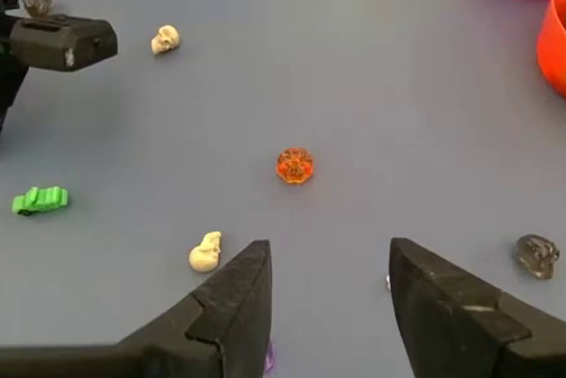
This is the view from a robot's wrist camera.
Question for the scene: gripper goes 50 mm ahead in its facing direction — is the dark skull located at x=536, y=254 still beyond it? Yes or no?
yes

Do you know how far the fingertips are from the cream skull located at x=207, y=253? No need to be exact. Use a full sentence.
From the end effector fingertips to the cream skull located at x=207, y=253 it is 143 mm.

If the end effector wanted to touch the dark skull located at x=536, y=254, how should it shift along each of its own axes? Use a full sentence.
Measured from the fingertips in the end effector's frame, the dark skull located at x=536, y=254 lies 124 mm to the right, 56 mm down and 107 mm forward.

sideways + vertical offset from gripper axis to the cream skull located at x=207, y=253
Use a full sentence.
The alignment correction needed for the cream skull located at x=207, y=253 in the gripper's own frame is 56 mm to the left and 60 mm down.

